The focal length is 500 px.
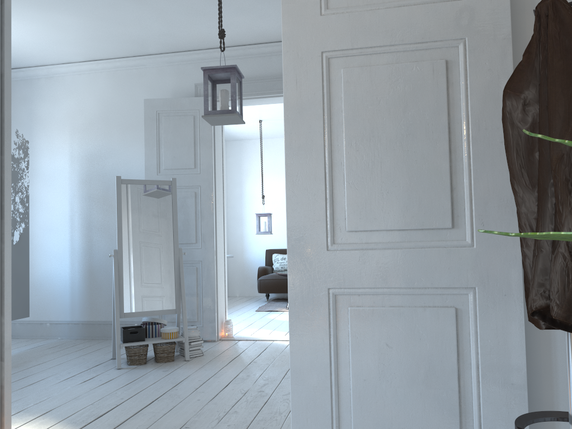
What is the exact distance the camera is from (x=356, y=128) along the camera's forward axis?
148cm

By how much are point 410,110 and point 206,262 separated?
3.52 meters

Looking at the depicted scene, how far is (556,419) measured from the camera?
1.22 m

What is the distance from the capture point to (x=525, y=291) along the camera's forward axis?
115 cm

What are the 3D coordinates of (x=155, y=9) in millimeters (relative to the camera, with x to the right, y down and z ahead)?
(-1047, -1717, 3977)

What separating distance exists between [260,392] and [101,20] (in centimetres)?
325

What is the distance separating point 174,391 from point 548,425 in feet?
7.45

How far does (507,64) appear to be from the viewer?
1407mm

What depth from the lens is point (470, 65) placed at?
143 centimetres

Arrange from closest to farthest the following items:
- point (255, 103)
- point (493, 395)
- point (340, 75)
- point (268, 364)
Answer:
point (493, 395)
point (340, 75)
point (268, 364)
point (255, 103)

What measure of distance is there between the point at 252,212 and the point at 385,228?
7.46 metres

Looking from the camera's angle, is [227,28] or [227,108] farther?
[227,28]

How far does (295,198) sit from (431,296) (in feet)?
1.61

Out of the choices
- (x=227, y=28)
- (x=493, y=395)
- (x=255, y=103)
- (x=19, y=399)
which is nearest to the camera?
(x=493, y=395)

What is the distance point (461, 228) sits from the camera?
1.42 metres

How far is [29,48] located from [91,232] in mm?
1832

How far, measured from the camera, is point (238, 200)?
8.92 m

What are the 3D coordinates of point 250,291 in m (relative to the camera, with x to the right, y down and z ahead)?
(-0.63, 1.21, 8.81)

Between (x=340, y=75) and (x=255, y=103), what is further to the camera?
(x=255, y=103)

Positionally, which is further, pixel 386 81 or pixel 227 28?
pixel 227 28

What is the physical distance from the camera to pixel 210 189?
474cm

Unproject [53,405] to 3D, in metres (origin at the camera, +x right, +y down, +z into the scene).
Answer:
(-1.35, 1.06, 2.88)

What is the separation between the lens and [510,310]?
1381mm
